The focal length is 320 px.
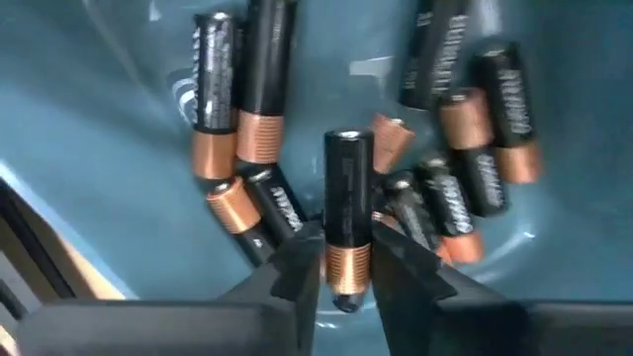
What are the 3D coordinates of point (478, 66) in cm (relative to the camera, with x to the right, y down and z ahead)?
(5.2, -3.7, 10.3)

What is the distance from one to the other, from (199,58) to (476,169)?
0.315ft

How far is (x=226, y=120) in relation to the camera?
98mm

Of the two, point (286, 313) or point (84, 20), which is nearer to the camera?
point (286, 313)

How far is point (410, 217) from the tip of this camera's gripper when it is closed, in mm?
25

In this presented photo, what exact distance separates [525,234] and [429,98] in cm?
7.9

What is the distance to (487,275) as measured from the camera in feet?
0.466

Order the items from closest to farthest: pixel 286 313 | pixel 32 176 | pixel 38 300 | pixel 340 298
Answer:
1. pixel 286 313
2. pixel 32 176
3. pixel 340 298
4. pixel 38 300

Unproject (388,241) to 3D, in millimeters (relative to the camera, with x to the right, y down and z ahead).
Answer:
(19, 17, 87)

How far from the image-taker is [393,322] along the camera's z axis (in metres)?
0.082

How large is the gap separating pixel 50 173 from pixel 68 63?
30mm

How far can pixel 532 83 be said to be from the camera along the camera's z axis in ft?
0.355

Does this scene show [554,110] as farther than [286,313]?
Yes

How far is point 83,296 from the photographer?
138 millimetres

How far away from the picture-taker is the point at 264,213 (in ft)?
0.377

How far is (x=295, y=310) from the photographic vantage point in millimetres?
55

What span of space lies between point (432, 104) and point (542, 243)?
3.12 inches

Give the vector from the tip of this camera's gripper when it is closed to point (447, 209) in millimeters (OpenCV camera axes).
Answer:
(36, -9, 5)

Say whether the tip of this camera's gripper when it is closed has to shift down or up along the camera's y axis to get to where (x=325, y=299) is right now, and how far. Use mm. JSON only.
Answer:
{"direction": "down", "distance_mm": 36}

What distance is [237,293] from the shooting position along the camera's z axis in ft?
0.196

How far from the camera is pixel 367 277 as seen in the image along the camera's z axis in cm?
9.8

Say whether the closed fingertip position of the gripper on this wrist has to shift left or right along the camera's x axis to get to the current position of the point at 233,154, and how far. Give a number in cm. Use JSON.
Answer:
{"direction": "left", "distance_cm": 3.8}

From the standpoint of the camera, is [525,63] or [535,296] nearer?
[525,63]

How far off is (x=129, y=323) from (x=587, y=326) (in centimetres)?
5.1

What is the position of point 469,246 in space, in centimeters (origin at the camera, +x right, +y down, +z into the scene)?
(5.7, 2.5, 12.0)

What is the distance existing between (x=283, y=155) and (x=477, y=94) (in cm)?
6.8

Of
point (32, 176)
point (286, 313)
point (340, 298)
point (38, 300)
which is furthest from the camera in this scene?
point (38, 300)
